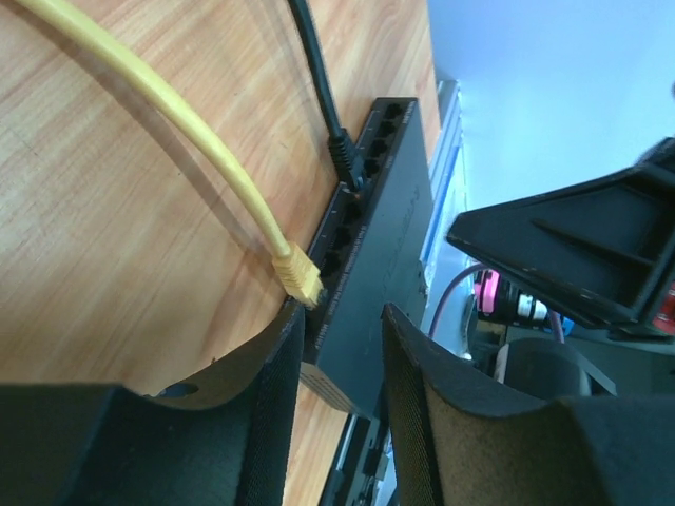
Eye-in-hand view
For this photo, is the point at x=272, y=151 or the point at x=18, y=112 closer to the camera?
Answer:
the point at x=18, y=112
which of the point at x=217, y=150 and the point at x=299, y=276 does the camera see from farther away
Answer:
the point at x=299, y=276
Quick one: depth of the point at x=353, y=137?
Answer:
22.0 cm
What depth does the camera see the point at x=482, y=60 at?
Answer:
39.8 cm
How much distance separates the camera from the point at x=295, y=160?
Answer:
17.1 cm
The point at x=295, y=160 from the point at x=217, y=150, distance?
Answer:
6.6 cm
